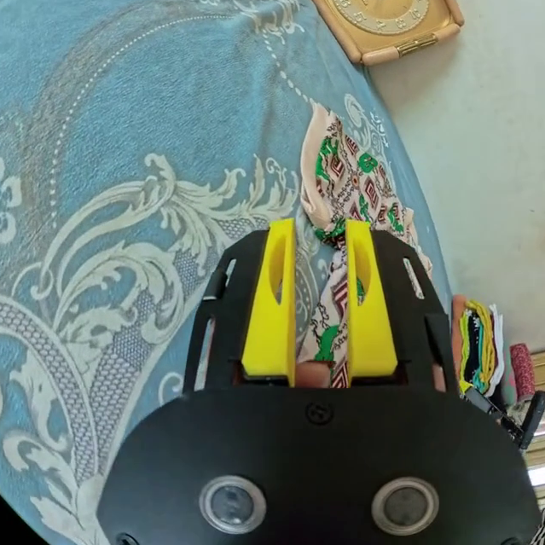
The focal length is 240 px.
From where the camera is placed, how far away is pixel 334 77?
0.30m

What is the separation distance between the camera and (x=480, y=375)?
1.986 feet

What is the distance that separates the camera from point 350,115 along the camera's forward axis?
0.32m

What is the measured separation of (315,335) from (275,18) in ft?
1.24

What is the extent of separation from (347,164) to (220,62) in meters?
0.20

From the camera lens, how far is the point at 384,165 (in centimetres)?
40.0

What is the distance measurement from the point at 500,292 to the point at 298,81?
1.25 metres

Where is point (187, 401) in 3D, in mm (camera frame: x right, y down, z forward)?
(-23, 34, 58)

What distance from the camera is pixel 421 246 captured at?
1.738ft

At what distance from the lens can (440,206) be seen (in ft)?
2.19

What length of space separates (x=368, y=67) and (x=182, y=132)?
0.64m

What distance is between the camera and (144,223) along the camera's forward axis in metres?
0.11

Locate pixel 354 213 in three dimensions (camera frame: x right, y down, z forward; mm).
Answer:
(99, -71, 273)

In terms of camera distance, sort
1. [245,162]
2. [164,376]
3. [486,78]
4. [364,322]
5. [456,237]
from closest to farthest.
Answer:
1. [364,322]
2. [164,376]
3. [245,162]
4. [486,78]
5. [456,237]

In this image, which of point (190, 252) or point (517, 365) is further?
point (517, 365)

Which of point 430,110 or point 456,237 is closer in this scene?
point 430,110

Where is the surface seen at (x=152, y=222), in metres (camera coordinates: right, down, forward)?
(-0.061, -0.023, 0.113)

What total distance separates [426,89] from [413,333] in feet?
2.38

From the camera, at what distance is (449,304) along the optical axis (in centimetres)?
82.9

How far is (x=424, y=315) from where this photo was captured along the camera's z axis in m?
0.07

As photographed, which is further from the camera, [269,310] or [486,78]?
[486,78]

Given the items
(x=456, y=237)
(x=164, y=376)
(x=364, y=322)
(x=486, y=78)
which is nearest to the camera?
(x=364, y=322)

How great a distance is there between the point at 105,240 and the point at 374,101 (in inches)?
23.43
